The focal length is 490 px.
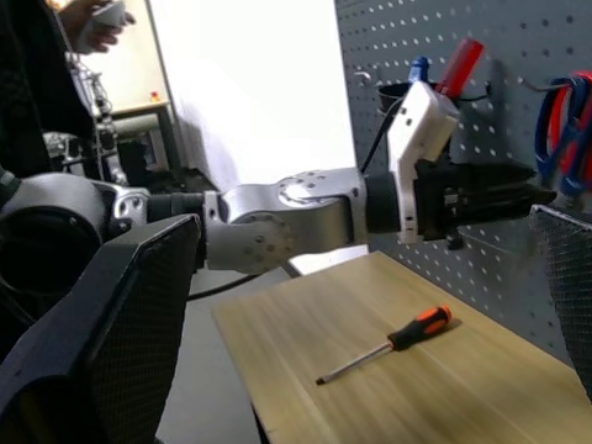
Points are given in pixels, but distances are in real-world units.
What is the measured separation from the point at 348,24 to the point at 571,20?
1.223 feet

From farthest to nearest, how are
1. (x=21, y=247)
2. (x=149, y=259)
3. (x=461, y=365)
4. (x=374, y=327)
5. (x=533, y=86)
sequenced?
(x=374, y=327) > (x=461, y=365) > (x=533, y=86) > (x=21, y=247) > (x=149, y=259)

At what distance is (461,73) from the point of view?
1.448 ft

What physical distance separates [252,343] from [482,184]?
393mm

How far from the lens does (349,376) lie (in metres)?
0.538

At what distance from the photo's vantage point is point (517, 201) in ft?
1.224

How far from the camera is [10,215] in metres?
0.325

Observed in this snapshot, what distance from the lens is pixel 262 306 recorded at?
73.4 cm

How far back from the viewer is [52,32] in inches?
33.76

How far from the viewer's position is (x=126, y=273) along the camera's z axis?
73 mm

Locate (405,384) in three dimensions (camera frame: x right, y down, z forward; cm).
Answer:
(11.3, 16.8, 50.4)

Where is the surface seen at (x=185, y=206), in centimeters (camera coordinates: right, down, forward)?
(-8.3, -1.2, 37.5)

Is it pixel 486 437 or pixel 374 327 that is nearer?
pixel 486 437

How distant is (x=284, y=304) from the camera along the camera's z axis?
72.8cm

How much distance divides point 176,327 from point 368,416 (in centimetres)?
43.0

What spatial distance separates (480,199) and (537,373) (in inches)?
8.82

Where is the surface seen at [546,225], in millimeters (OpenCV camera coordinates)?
(51, 1, 96)

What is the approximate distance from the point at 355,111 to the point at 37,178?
48.5 centimetres

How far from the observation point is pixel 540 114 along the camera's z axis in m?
0.373

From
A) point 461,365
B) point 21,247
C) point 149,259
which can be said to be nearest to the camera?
point 149,259

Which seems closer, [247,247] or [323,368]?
[247,247]

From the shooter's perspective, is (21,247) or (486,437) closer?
(21,247)

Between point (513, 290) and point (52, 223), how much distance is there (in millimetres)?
447
